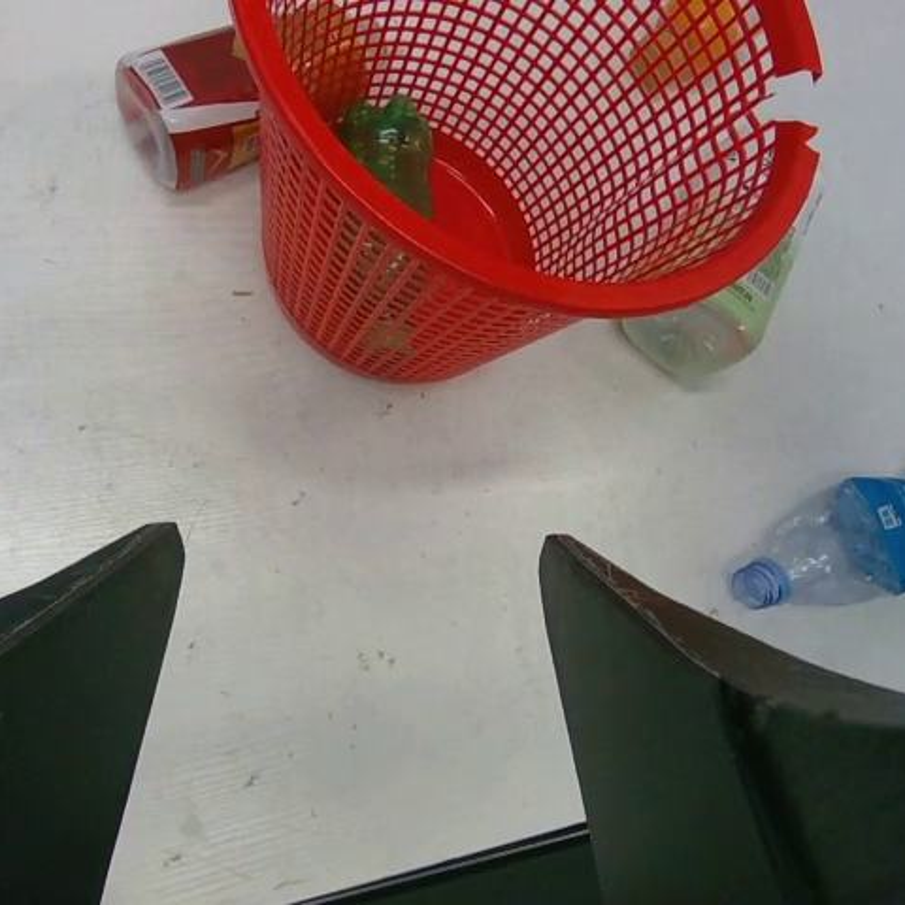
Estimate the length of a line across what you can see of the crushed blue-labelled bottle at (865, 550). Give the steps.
Real size ≈ 8.6 cm
Opposite edges: (846, 481), (878, 597)
Size in the image = √((878 − 846)² + (597 − 481)²) = 120 px
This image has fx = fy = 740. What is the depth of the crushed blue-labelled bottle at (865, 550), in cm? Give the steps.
Depth = focal length × real size / size in the image = 740 × 8.6 / 120 = 53.0 cm
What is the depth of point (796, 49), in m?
0.318
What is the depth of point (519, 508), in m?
0.479
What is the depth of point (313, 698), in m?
0.419
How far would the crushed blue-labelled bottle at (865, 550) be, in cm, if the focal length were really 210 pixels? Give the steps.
Depth = focal length × real size / size in the image = 210 × 8.6 / 120 = 15.1 cm
